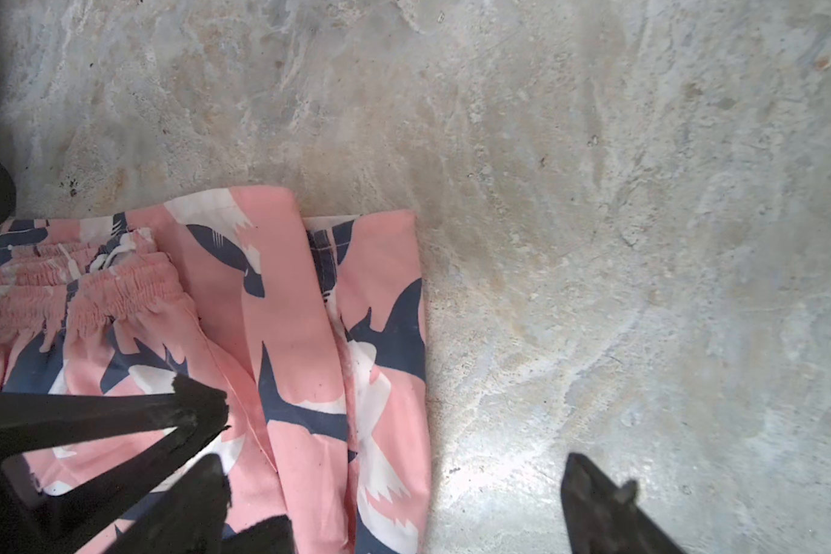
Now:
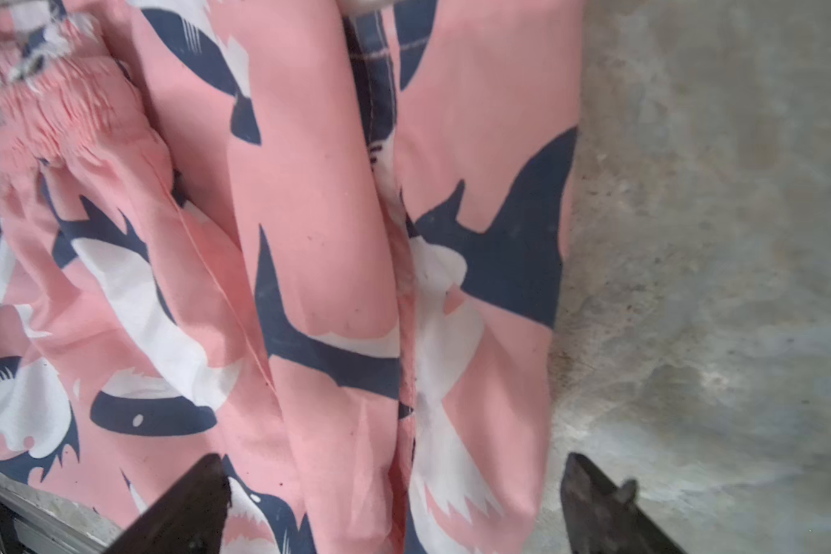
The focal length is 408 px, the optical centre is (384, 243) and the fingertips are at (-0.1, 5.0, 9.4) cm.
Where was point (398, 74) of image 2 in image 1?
[336, 257]
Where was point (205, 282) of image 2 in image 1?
[222, 383]
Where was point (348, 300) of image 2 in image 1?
[315, 379]
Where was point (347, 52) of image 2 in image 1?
[309, 247]
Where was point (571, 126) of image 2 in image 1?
[418, 278]
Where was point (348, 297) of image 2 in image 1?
[315, 377]
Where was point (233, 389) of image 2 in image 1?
[239, 455]
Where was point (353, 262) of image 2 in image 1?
[317, 357]
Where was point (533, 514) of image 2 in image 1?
[428, 494]
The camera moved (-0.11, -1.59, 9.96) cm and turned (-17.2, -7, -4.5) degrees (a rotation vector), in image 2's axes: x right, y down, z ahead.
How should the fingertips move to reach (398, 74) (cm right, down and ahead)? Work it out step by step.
In image 1: (336, 257)
Lens distortion: small, but non-square pixels can throw off triangulation
Estimated depth ≈ 10.6 cm
Right of the camera ≈ 0.4 cm
Down from the camera ≈ -4.1 cm
From the fingertips = (right, down, depth) − fingertips = (0.4, -4.1, 10.6) − (-0.1, 5.0, 9.4) = (0.5, -9.1, 1.2) cm
Is that point where the fingertips would close? no
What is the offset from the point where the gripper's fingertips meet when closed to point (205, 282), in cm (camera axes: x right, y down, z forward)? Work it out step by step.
In image 1: (222, 383)
Lens distortion: small
Corrected for the turn = (222, 383) rotated by (17.2, 7, 4.5) degrees = (279, 243)
Parallax in x = 279 − 205 = 74 px
Pixels from centre = 279 − 384 = -105 px
Depth = (focal length × move right − pixels from centre × move ahead) / parallax = (408 × (-0.11) − (-105) × 9.96) / 74 = (-44.88 − (-1045.8)) / 74 = 1000.92 / 74 = 13.5 cm
Right of the camera = (x − centre x) × depth / focal length = (205 − 384) × 13.5 / 408 = -5.9 cm
Down from the camera = (y − centre y) × depth / focal length = (282 − 243) × 13.5 / 408 = 1.3 cm
From the fingertips = (right, down, depth) − fingertips = (-5.9, 1.3, 13.5) − (-0.1, 5.0, 9.4) = (-5.8, -3.7, 4.1) cm
Is that point where the fingertips would close? no
